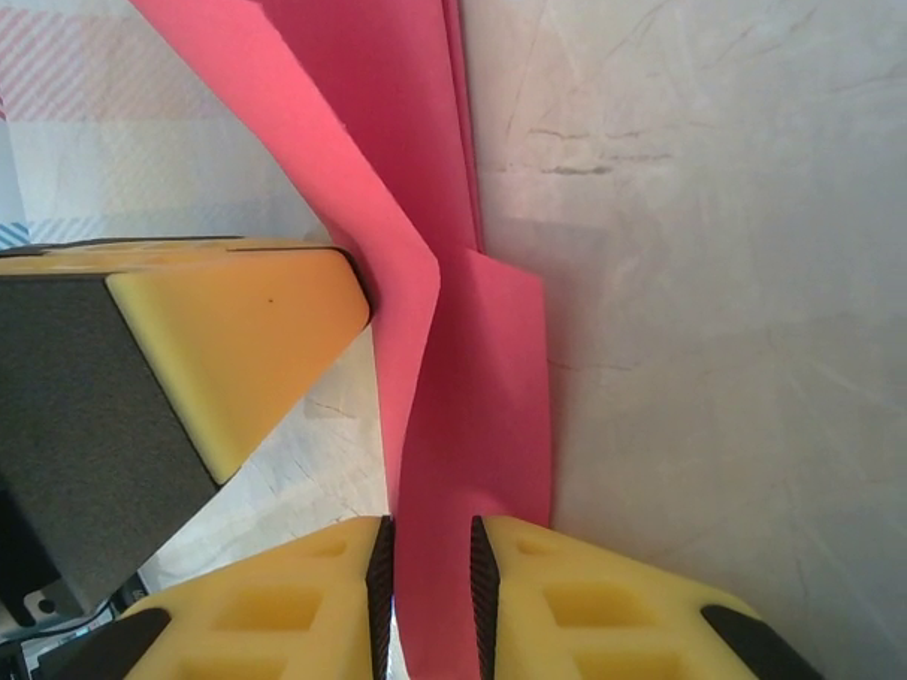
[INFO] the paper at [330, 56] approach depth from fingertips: 3 cm.
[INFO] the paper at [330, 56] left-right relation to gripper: Left.
